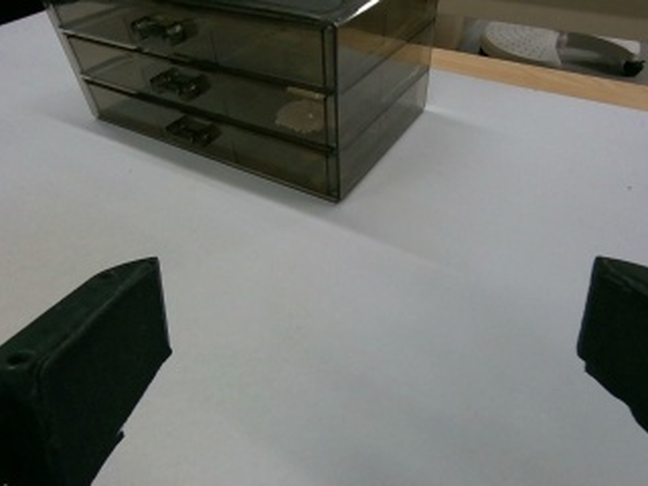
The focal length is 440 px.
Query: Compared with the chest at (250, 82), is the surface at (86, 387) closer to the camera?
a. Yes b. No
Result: a. Yes
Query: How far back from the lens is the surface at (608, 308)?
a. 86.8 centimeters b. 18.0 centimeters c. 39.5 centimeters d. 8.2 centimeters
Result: d. 8.2 centimeters
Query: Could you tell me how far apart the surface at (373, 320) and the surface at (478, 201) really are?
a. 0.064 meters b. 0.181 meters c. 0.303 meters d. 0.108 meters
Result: d. 0.108 meters
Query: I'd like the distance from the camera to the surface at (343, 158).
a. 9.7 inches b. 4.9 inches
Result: a. 9.7 inches
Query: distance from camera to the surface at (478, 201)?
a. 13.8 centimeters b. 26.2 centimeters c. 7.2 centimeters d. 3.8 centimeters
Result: b. 26.2 centimeters
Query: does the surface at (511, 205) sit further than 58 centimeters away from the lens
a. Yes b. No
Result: b. No
